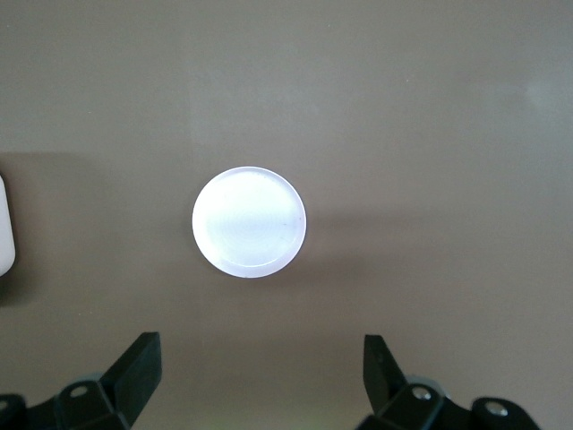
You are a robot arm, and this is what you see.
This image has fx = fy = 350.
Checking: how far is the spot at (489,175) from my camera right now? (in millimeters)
576
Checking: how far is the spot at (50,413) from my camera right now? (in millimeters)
98
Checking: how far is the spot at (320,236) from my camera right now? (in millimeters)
588
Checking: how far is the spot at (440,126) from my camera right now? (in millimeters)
561
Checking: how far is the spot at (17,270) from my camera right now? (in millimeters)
588
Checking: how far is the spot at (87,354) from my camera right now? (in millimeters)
618
